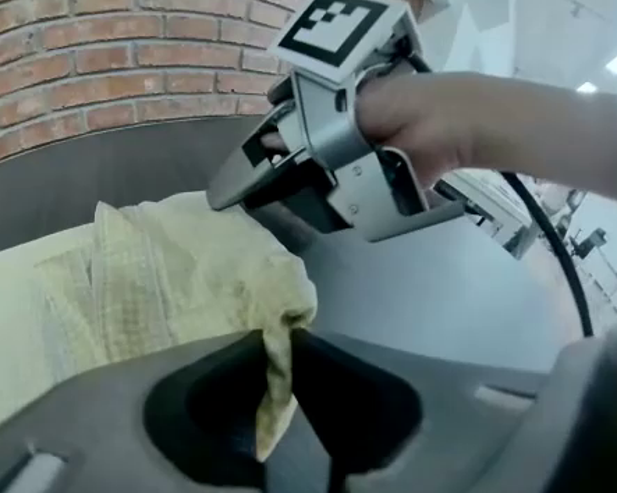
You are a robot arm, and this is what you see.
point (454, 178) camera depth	29.2 in
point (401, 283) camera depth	7.9 in
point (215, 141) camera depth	12.9 in
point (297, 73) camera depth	3.7 in
